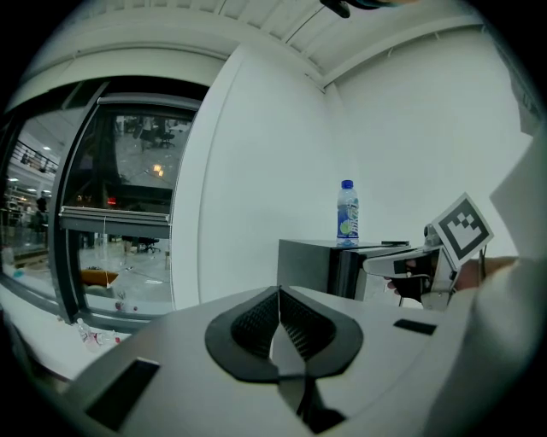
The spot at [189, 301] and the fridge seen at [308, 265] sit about 17.8 inches from each other.
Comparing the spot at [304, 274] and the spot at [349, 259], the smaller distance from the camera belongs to the spot at [349, 259].
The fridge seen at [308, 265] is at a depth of 13.7 inches.
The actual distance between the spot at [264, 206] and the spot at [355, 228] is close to 15.0 inches.
